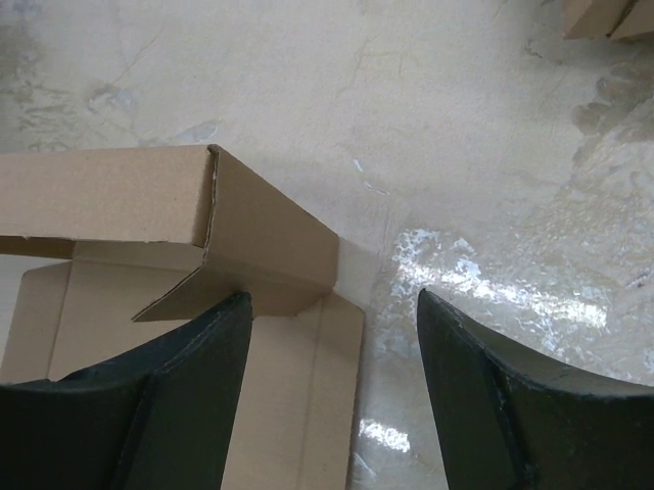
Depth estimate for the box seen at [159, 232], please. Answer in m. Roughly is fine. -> 0.11 meters.
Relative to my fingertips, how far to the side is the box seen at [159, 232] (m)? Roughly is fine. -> Left 0.05 meters.
